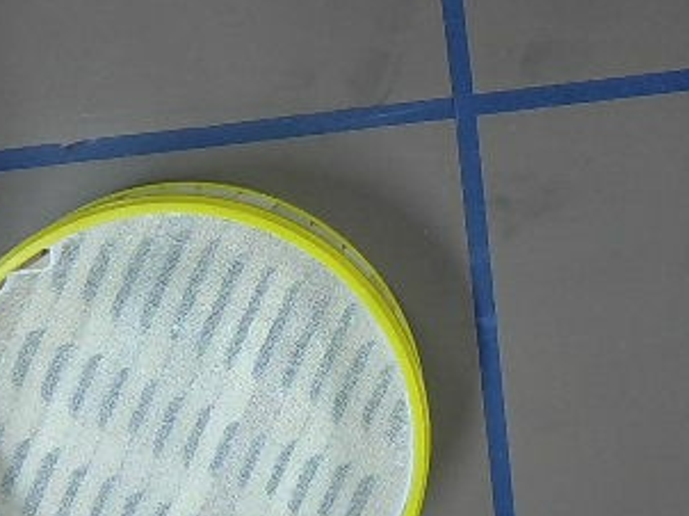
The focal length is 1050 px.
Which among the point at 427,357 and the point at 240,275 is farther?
the point at 427,357

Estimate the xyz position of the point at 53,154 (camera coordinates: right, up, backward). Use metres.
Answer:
(-0.136, 0.049, -0.505)

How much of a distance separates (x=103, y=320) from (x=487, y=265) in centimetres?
17.9

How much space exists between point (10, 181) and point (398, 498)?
9.22 inches

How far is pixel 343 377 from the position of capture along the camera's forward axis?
48.5 centimetres

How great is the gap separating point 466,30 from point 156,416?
0.748 feet

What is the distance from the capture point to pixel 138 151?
503 millimetres

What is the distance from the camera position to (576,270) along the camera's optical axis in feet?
1.644

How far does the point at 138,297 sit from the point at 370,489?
138 millimetres

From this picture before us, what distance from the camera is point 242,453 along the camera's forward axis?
0.494 metres

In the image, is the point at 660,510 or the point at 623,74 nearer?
the point at 623,74

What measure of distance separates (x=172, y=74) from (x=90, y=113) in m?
0.043

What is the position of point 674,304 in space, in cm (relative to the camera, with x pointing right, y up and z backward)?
(16.0, -2.3, -50.1)

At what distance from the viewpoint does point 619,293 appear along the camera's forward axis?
50.2 centimetres

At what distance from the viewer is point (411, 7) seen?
486 mm

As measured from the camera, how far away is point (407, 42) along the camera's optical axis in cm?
48.8

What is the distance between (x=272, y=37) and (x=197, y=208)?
98 millimetres

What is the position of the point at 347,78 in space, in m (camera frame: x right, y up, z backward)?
(0.002, 0.084, -0.492)

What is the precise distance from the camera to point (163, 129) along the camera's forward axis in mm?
500

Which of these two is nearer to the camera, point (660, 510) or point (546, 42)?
point (546, 42)

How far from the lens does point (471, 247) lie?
0.502m
